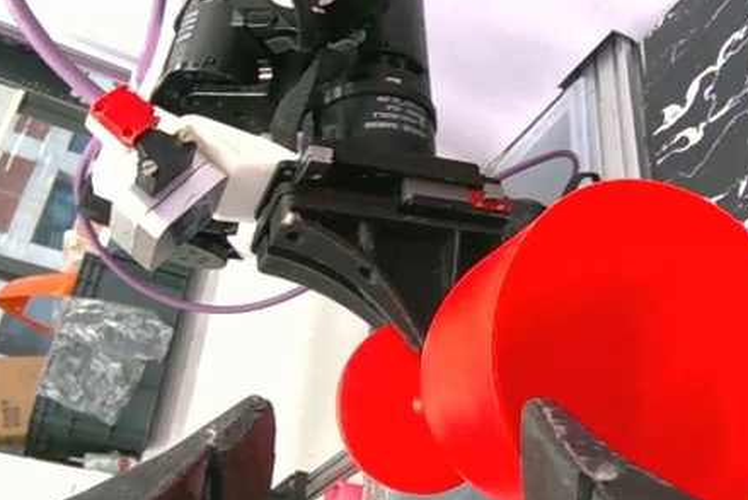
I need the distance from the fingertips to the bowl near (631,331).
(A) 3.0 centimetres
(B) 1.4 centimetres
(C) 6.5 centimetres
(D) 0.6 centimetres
(C) 6.5 centimetres
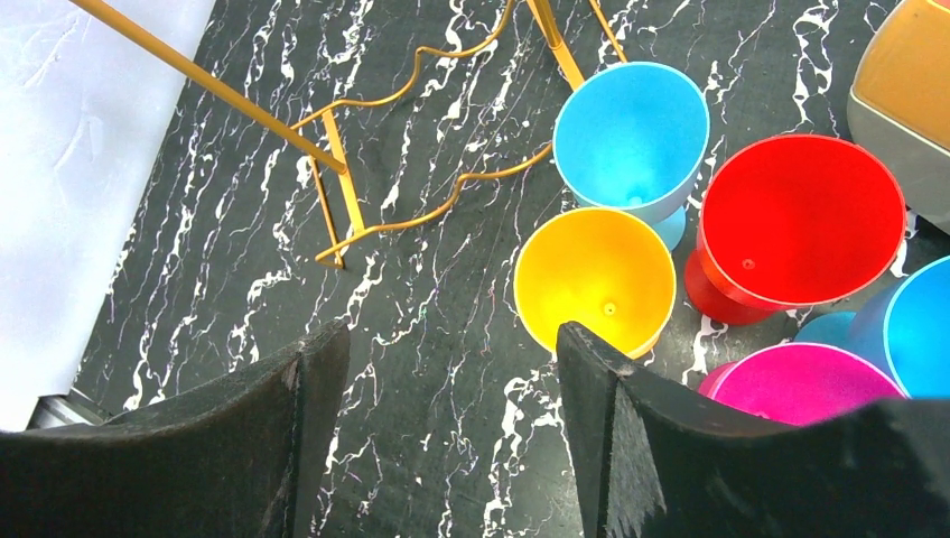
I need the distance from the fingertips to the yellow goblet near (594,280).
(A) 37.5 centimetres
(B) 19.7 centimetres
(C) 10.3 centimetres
(B) 19.7 centimetres
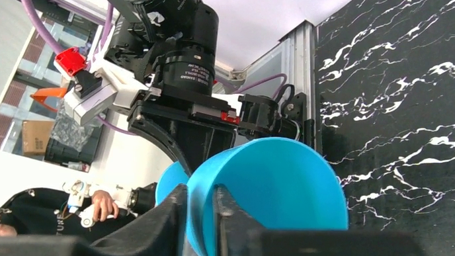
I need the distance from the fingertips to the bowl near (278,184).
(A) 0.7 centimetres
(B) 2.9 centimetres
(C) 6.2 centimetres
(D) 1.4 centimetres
(C) 6.2 centimetres
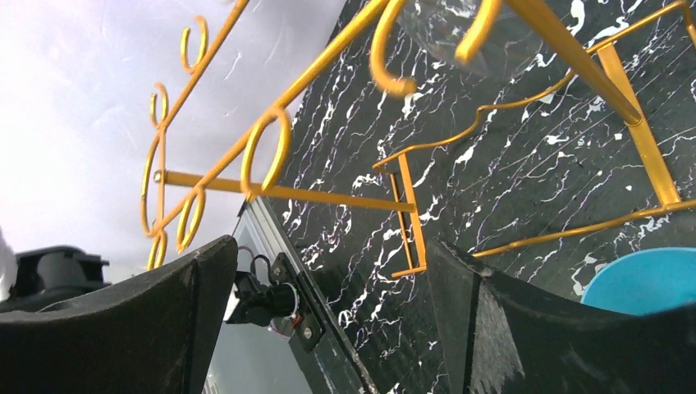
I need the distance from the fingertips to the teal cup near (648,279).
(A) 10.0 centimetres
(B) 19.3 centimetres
(B) 19.3 centimetres
